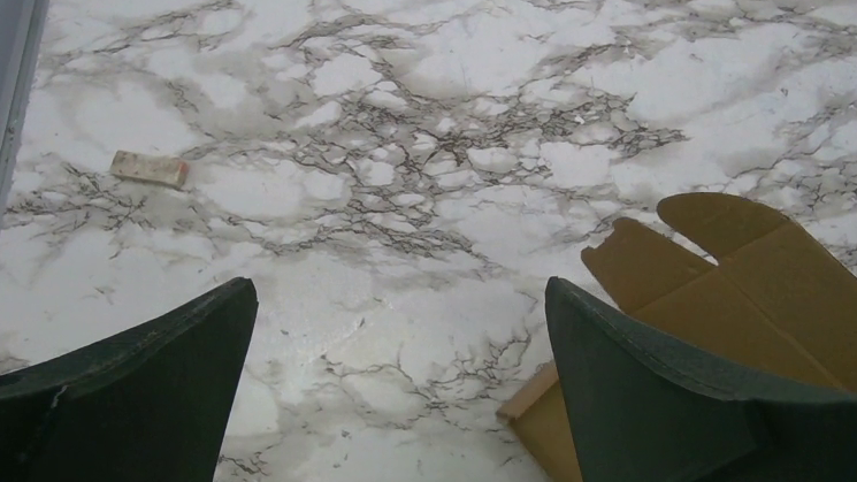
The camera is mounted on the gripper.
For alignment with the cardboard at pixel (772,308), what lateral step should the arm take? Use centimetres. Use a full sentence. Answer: The lateral move that lines the hand up with the cardboard at pixel (772,308) is 15.6 cm right.
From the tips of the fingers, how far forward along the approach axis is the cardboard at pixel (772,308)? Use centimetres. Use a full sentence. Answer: Along the gripper's pointing direction, the cardboard at pixel (772,308) lies ahead of the fingertips by 2.5 cm.
